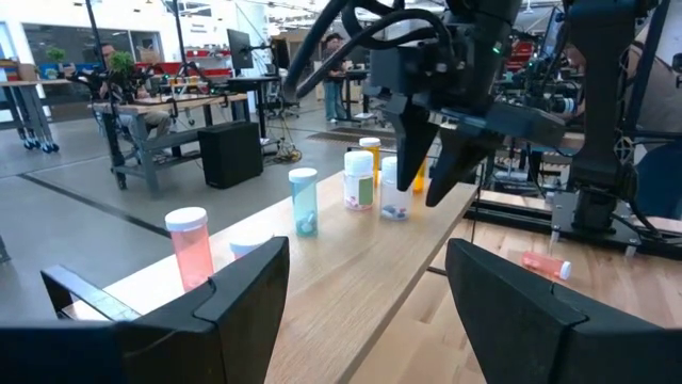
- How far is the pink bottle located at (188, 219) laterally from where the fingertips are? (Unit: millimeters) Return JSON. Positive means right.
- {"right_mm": -116}
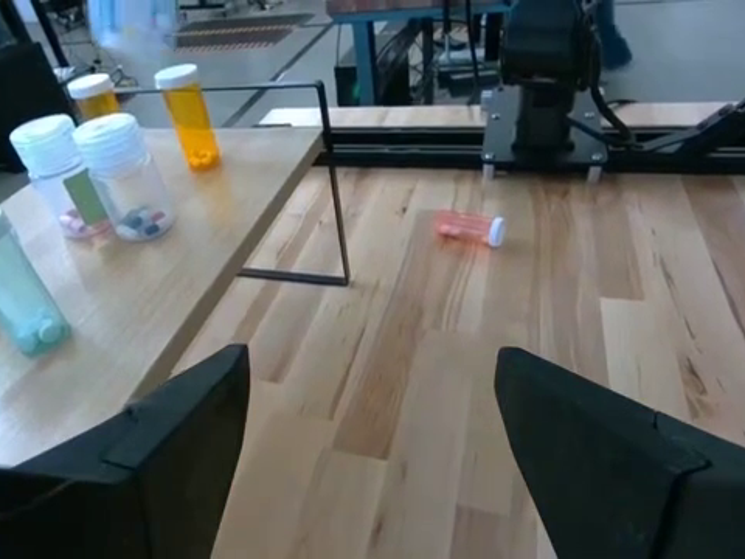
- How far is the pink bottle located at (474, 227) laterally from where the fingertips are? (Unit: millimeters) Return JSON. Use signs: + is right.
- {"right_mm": 117}
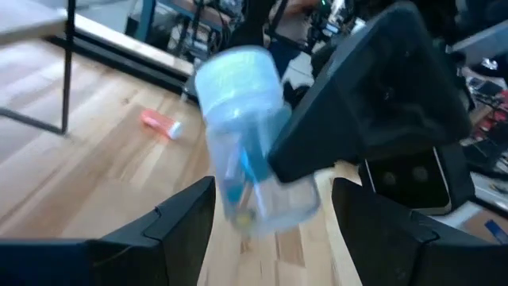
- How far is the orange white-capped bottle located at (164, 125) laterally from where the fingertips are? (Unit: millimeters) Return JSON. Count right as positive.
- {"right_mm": -155}
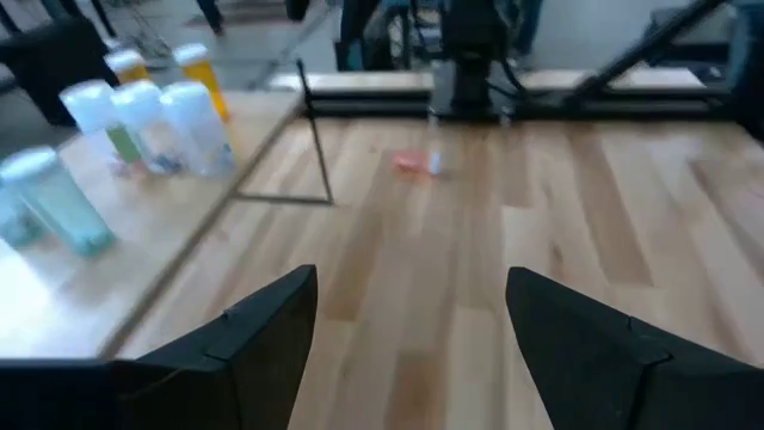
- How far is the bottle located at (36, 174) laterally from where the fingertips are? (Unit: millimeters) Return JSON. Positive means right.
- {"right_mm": -196}
